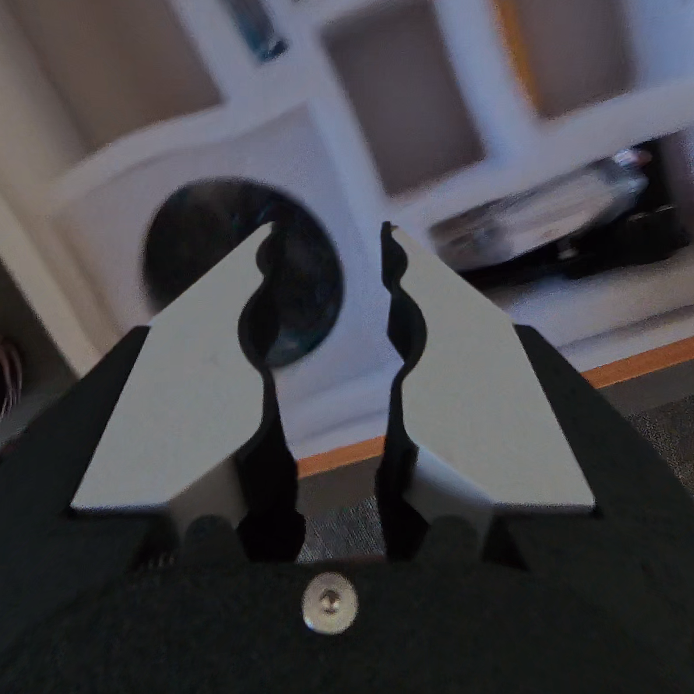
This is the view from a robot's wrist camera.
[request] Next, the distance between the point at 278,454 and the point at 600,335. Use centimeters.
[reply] The distance is about 16.2 cm.
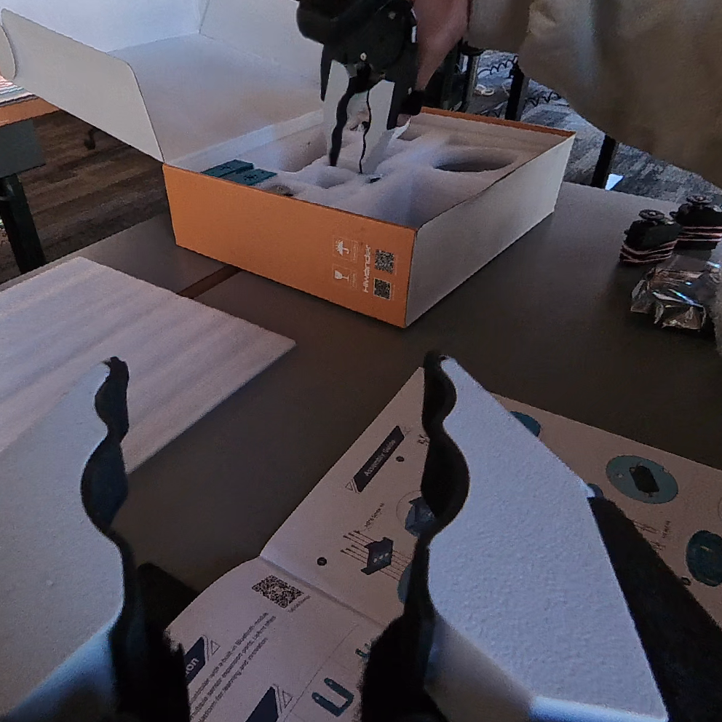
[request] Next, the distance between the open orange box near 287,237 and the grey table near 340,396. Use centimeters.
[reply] The distance is about 17.3 cm.
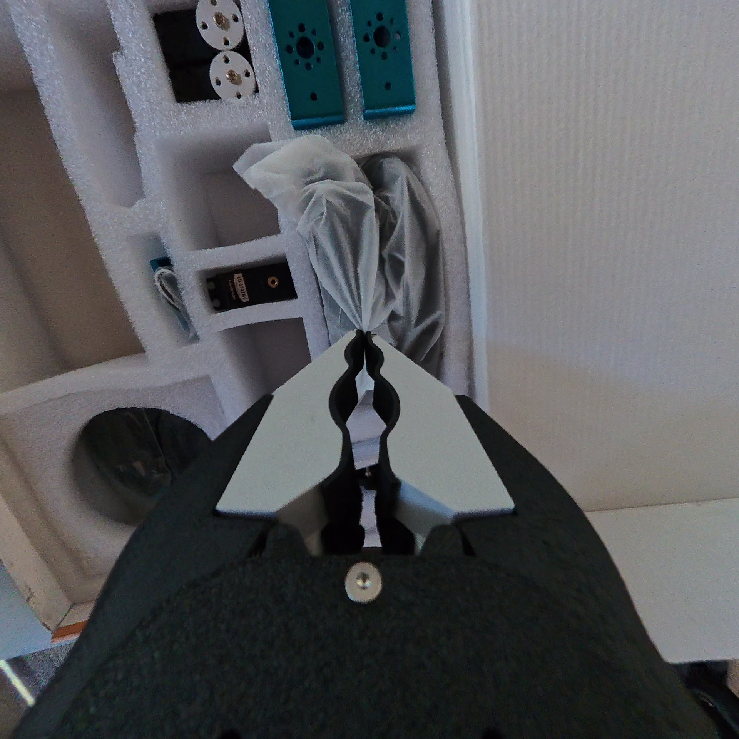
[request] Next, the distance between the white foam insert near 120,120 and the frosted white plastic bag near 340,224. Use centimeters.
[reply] The distance is about 12.4 cm.
